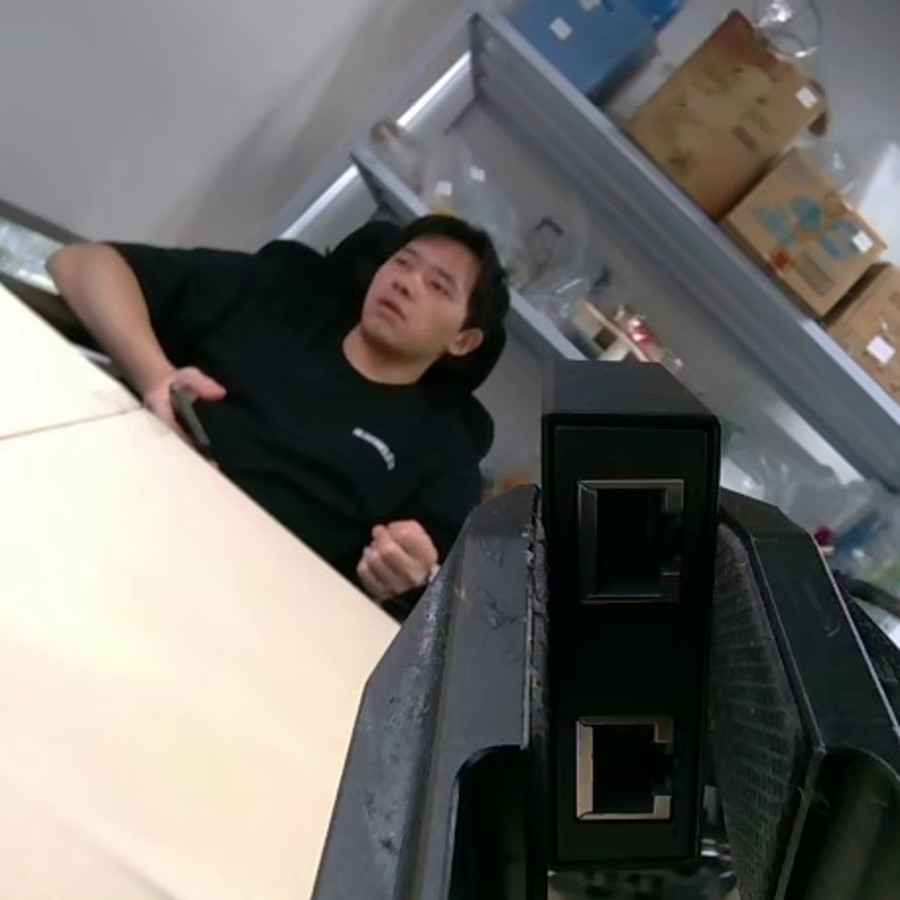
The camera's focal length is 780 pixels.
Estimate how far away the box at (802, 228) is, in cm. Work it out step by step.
Actual span ≈ 26.5 cm
Edges: (757, 185), (855, 280)
Apparent span = √((855 − 757)² + (280 − 185)²) = 136 px
Distance from the camera = focal length × actual span ÷ apparent span = 780 × 26.5 ÷ 136 = 152.0 cm
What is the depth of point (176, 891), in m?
0.267
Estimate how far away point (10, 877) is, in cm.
22.5
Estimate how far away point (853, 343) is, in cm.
156.4
